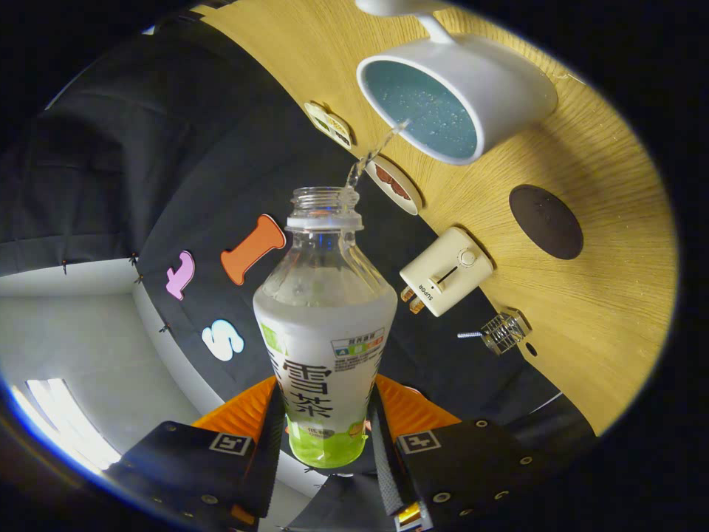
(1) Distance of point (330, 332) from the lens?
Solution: Roughly 7.5 centimeters
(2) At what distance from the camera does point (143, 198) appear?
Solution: Roughly 86.0 centimeters
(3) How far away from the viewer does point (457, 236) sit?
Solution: Roughly 37.0 centimeters
